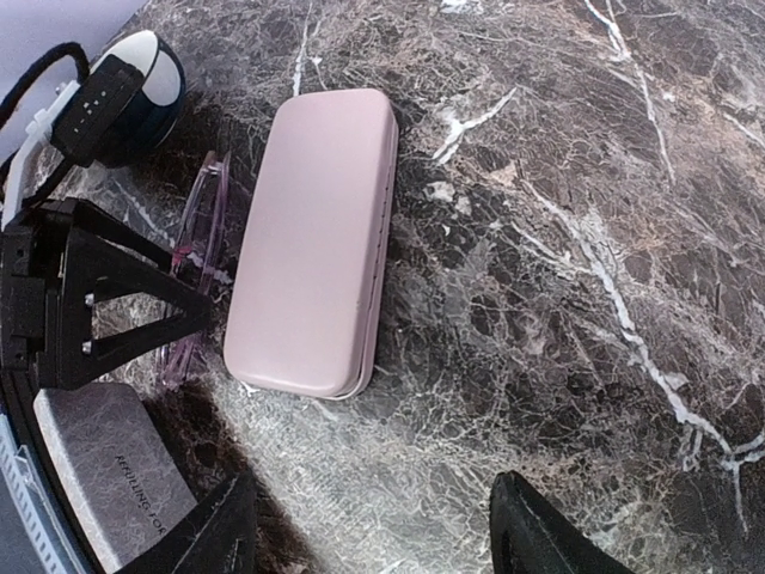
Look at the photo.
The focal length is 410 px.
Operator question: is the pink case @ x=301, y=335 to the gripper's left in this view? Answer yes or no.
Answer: Yes.
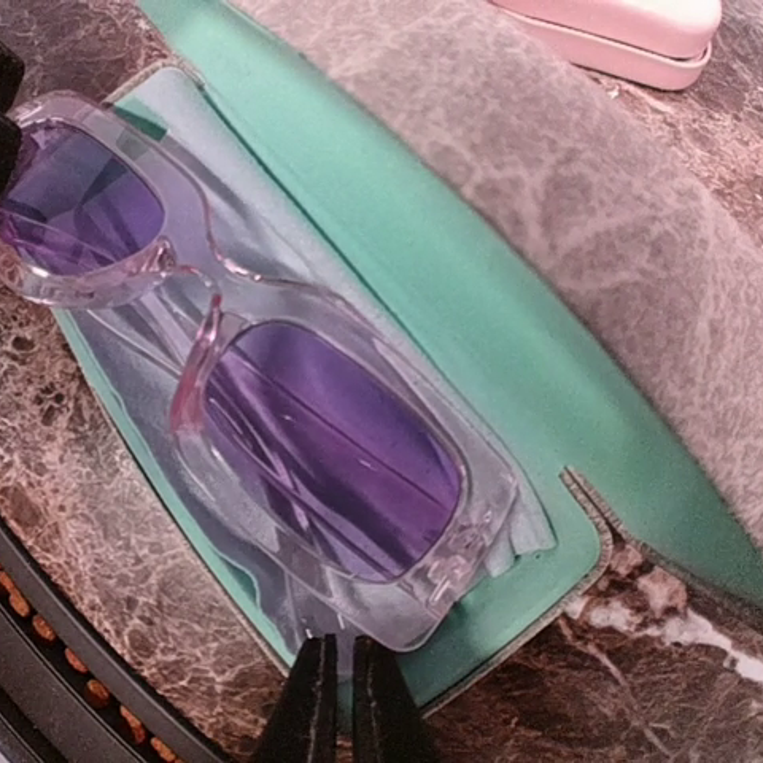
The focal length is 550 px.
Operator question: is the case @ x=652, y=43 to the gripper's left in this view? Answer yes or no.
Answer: No.
